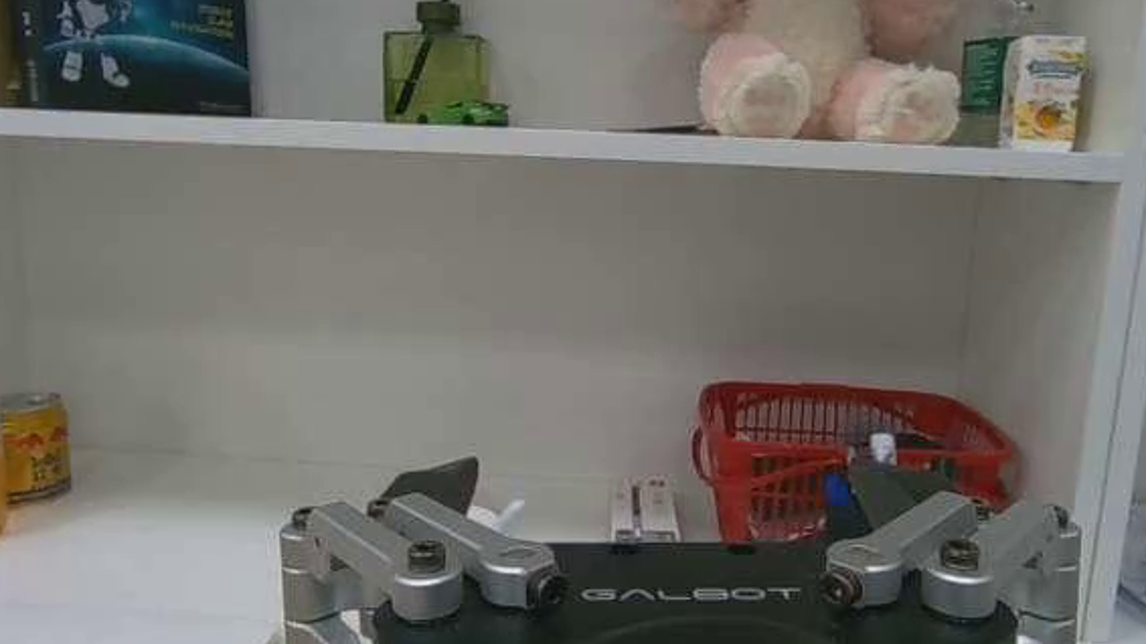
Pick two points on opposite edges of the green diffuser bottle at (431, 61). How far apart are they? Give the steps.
Real size ≈ 9.3 cm
Opposite edges: (385, 61), (486, 61)
Size in the image = 486 - 385 = 101 px
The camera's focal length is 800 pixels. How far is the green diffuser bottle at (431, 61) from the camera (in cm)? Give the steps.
Depth = focal length × real size / size in the image = 800 × 9.3 / 101 = 73.7 cm
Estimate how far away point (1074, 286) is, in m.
0.570
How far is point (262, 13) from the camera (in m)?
0.756
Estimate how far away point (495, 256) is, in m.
0.787
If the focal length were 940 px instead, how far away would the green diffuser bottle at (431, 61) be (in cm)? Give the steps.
Depth = focal length × real size / size in the image = 940 × 9.3 / 101 = 86.6 cm
